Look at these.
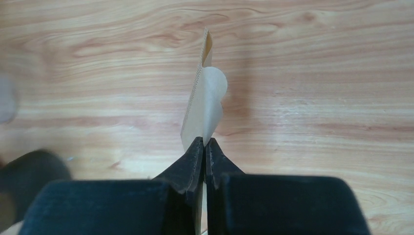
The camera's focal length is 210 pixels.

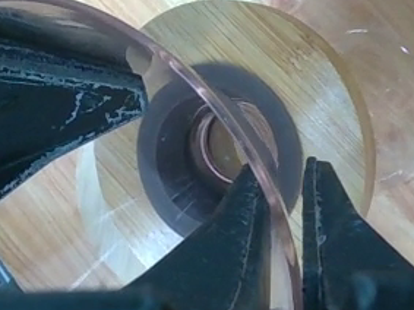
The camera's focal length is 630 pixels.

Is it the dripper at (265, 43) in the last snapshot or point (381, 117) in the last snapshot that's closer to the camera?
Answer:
the dripper at (265, 43) in the last snapshot
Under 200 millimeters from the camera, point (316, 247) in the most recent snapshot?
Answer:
yes
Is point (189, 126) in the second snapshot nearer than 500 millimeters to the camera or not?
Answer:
yes
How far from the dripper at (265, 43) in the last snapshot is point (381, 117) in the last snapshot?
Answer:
150 millimeters
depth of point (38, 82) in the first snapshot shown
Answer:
293 millimeters
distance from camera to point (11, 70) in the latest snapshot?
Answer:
143 millimeters
